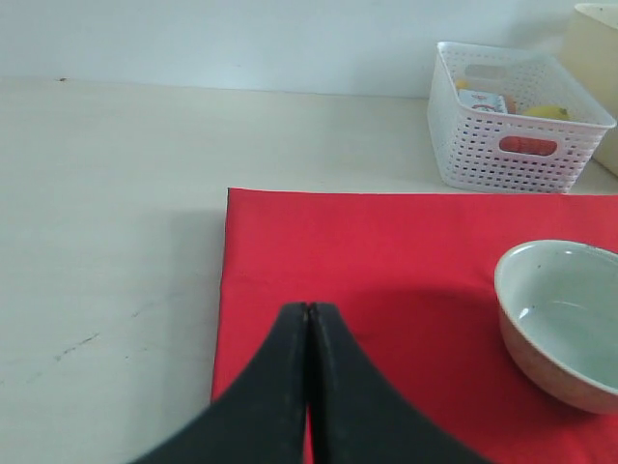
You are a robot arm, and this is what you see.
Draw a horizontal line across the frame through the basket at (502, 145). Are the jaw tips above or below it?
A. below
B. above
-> A. below
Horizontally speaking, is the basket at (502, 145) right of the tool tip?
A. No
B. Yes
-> B. Yes
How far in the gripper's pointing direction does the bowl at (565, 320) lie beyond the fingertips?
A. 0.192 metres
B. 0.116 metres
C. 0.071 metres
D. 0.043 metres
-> A. 0.192 metres
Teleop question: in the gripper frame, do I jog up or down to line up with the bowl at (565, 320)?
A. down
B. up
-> A. down
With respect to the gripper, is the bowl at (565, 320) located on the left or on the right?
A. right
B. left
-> A. right
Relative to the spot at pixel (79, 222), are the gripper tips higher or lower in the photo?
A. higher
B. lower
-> B. lower
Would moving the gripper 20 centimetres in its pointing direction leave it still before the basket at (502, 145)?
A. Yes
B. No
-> A. Yes
